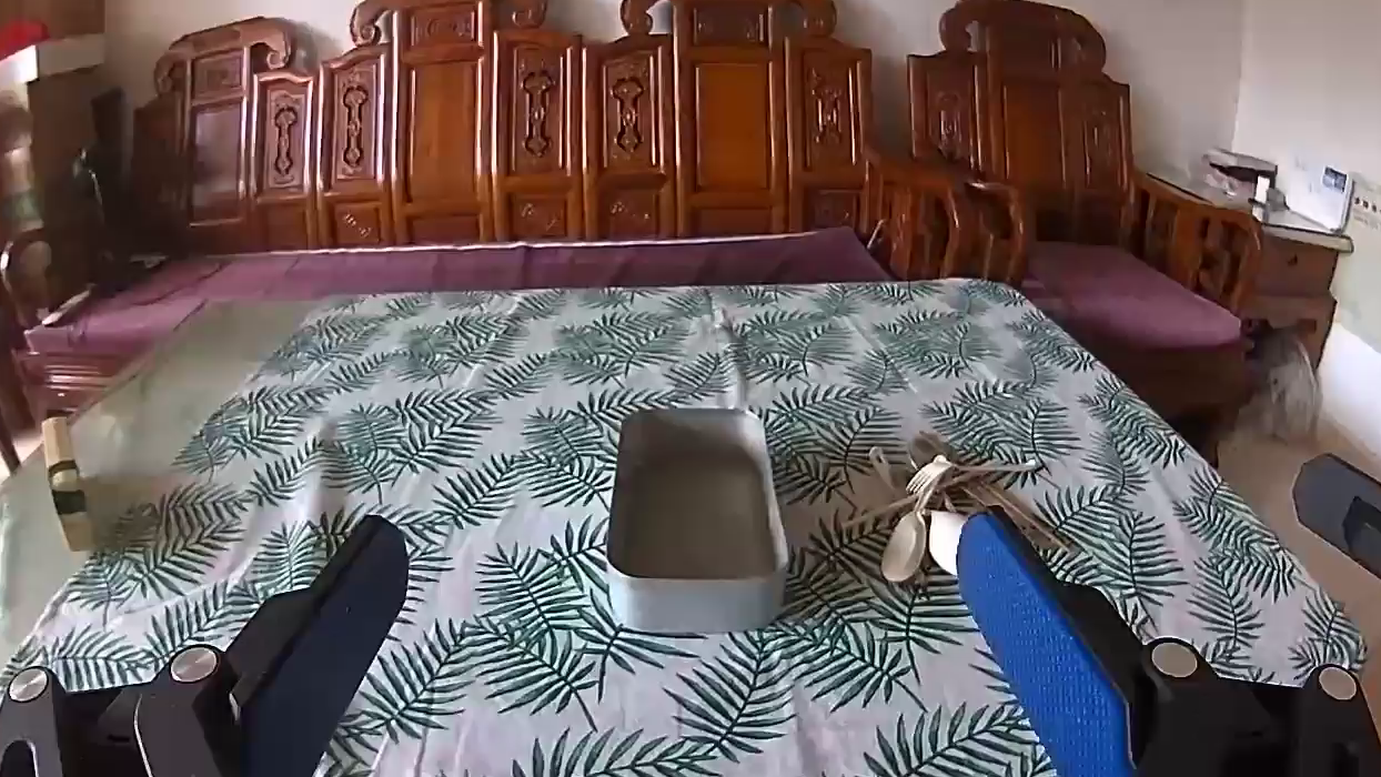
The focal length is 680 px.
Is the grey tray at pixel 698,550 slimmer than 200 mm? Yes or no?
yes

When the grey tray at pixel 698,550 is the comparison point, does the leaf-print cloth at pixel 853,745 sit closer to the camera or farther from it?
closer

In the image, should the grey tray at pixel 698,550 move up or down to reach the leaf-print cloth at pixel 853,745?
down

